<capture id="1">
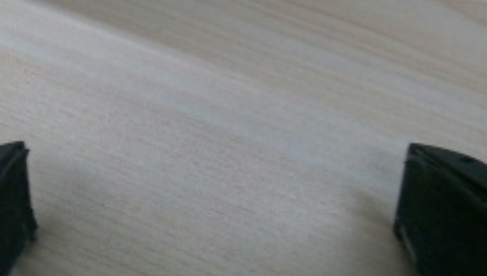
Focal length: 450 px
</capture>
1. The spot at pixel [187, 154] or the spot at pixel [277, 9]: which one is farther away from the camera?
I'd go with the spot at pixel [277, 9].
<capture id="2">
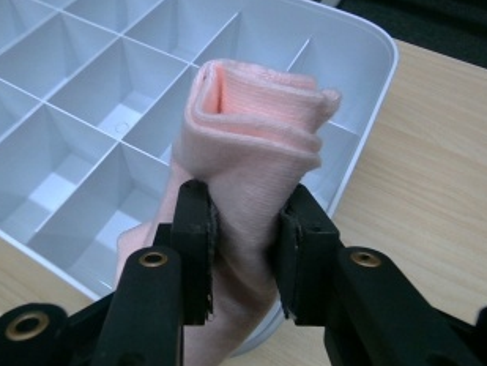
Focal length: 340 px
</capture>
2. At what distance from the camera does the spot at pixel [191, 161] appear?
About 9.1 cm from the camera.
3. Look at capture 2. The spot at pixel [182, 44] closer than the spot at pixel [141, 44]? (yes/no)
No
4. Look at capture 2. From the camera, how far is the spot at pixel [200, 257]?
It's roughly 7.3 cm from the lens.
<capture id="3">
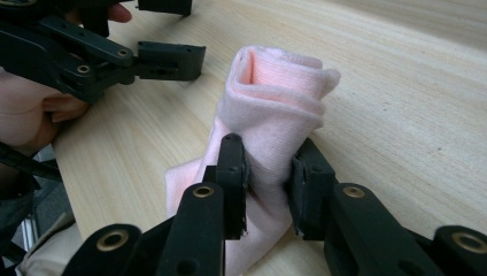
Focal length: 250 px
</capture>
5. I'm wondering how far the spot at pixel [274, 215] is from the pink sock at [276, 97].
About 4.1 cm.
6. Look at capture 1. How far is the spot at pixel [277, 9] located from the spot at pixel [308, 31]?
1.2 cm or so.
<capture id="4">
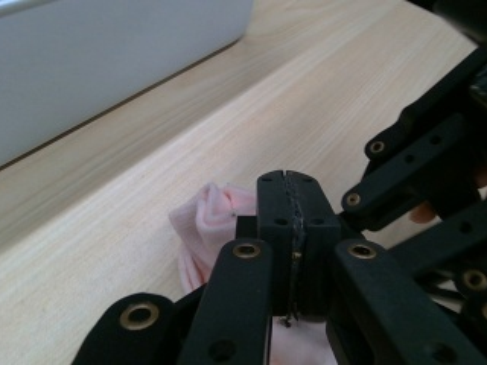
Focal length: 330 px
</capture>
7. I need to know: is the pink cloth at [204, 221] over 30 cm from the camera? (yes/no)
No
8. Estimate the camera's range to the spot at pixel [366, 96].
About 25.9 cm from the camera.
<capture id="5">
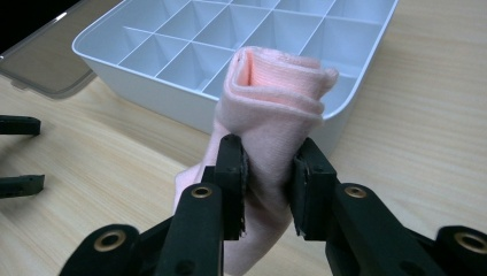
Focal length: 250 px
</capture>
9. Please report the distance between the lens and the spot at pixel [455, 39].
Approximately 29.0 cm.
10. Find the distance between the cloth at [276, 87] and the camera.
Maybe 8.4 cm.
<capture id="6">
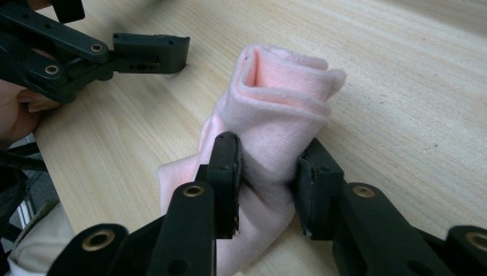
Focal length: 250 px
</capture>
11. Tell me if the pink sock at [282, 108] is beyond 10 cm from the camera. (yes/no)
No
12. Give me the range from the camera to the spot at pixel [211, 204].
That's 6.2 cm.
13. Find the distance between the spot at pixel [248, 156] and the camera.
It's roughly 8.6 cm from the lens.
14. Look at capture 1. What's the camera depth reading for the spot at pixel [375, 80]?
12.9 cm, roughly.
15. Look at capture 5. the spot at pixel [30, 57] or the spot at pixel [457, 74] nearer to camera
The spot at pixel [457, 74] is the nearer one.
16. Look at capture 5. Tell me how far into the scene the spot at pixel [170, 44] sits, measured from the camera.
Close to 30.0 cm.
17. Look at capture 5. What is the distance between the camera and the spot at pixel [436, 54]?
28.2 cm from the camera.
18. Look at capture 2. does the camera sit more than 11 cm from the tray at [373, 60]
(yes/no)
Yes
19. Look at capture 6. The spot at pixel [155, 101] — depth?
16.0 cm, roughly.
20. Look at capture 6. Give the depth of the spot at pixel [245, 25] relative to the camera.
Maybe 14.9 cm.
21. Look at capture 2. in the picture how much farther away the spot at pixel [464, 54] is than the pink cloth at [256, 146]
Approximately 118.5 cm.
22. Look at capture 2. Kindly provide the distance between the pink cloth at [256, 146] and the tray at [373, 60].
The distance is about 21.2 cm.
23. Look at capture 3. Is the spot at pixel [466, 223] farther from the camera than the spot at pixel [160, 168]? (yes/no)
No
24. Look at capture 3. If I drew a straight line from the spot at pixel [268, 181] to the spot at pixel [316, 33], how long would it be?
It's about 10.0 cm.
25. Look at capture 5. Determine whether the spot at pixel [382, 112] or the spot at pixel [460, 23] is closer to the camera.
Closer: the spot at pixel [382, 112]
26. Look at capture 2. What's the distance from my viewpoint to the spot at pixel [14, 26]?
About 28.2 cm from the camera.
